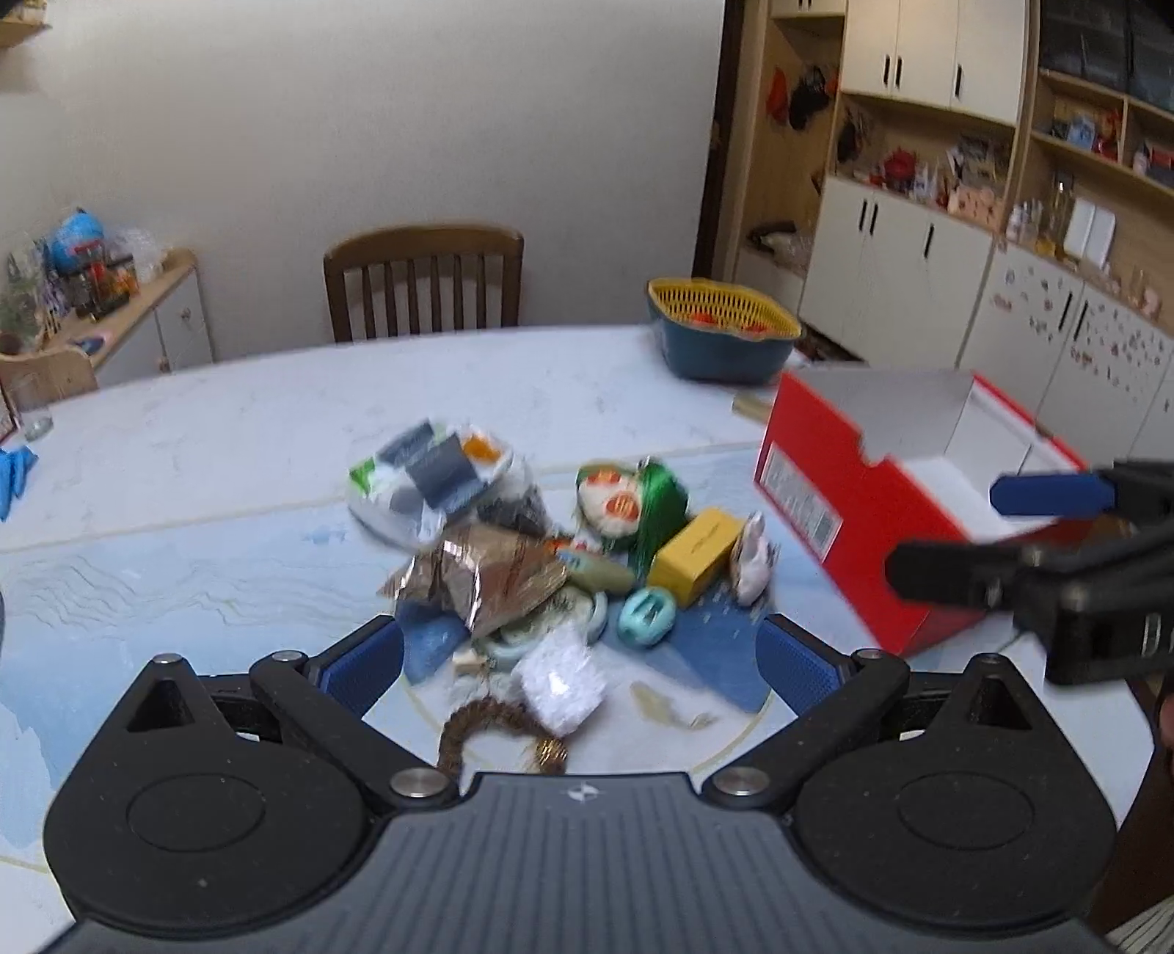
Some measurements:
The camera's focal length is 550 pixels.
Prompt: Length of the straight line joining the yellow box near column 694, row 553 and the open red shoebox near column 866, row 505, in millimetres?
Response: ~123 mm

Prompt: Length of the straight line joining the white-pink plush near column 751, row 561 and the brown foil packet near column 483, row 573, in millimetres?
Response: ~168 mm

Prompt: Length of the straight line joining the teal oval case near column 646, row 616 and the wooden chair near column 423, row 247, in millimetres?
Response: ~1077 mm

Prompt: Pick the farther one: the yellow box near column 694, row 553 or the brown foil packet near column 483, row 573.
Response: the yellow box

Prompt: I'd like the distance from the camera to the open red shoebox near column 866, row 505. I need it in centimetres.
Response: ~33.3 cm

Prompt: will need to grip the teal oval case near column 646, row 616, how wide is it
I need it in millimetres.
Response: ~42 mm

